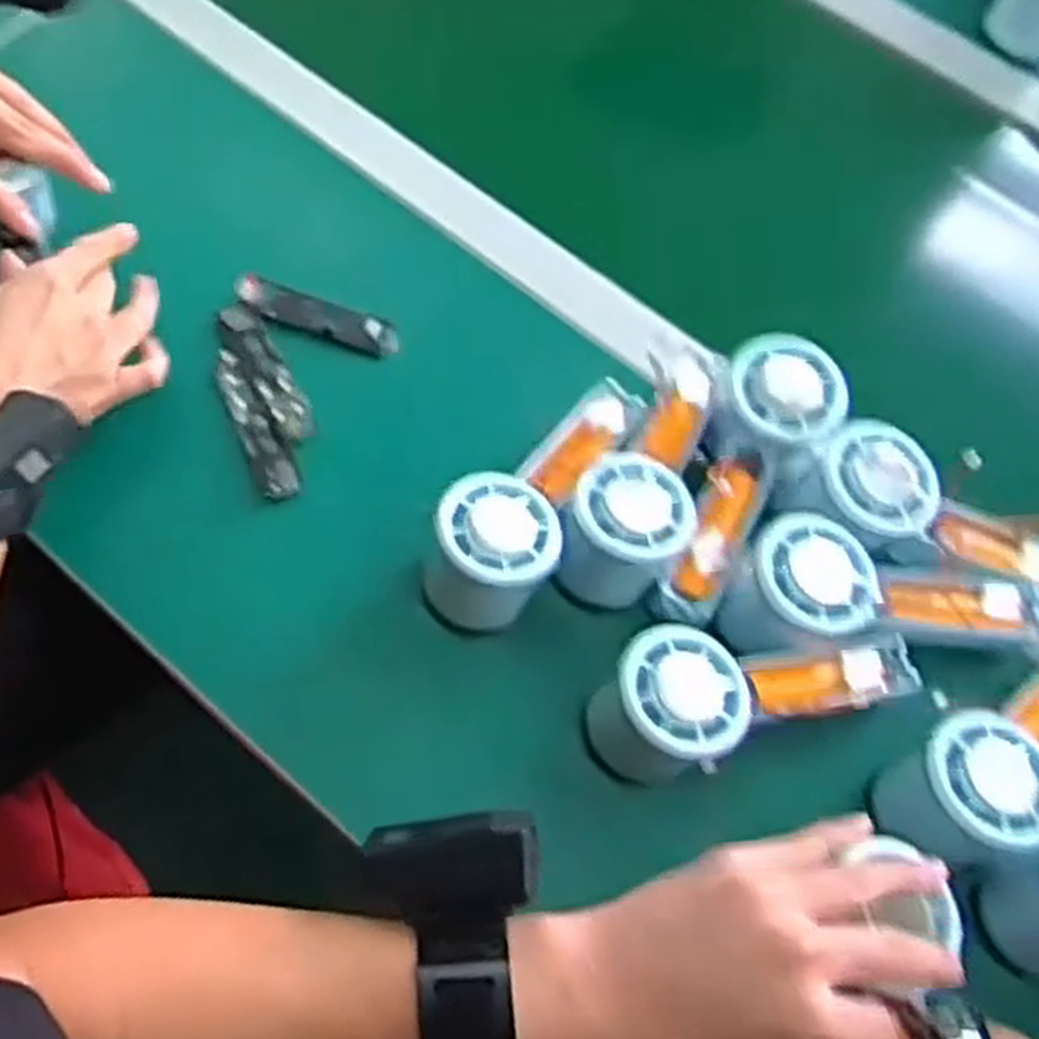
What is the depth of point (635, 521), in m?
0.515
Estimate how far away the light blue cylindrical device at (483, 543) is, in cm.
53.3
